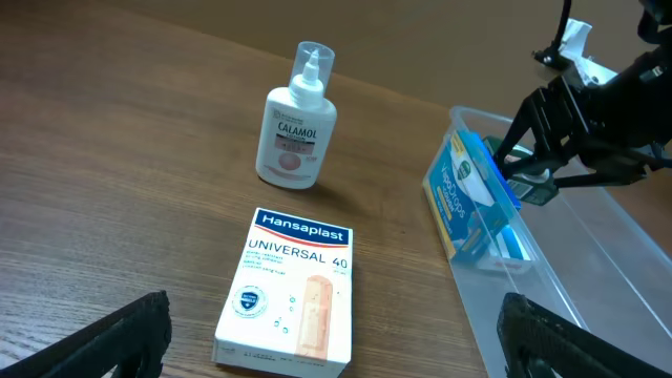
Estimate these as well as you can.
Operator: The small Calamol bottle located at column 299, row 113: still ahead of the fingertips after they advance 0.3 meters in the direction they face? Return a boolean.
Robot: false
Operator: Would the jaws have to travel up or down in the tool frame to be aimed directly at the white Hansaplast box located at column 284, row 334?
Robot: down
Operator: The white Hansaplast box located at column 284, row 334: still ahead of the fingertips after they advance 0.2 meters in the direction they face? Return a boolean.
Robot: false
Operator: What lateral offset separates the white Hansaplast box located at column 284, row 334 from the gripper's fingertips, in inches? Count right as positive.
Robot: -1.2
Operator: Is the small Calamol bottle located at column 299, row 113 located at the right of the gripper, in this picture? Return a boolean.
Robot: false
